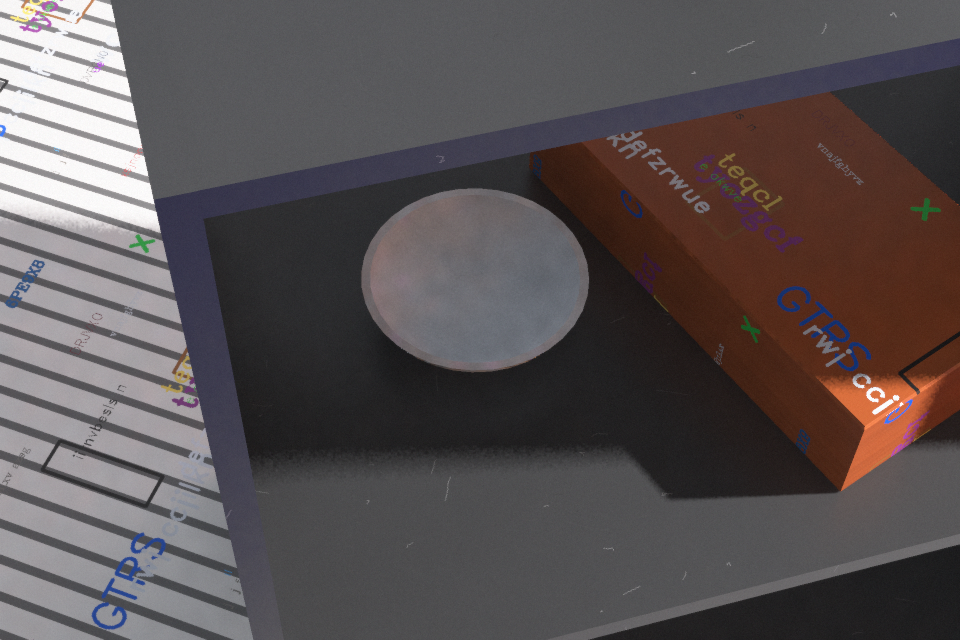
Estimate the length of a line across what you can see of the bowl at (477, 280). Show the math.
Physical span ≈ 7.6 cm
Opposite edges: (362, 280), (588, 280)
Span in pixels = 588 - 362 = 226 px
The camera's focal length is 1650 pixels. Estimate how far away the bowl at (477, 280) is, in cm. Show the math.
Distance = focal length × physical span / span in pixels = 1650 × 7.6 / 226 = 55.5 cm
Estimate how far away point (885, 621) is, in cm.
76.6
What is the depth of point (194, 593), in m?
0.778
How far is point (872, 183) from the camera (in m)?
0.560
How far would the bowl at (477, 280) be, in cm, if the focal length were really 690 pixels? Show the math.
Distance = focal length × physical span / span in pixels = 690 × 7.6 / 226 = 23.2 cm
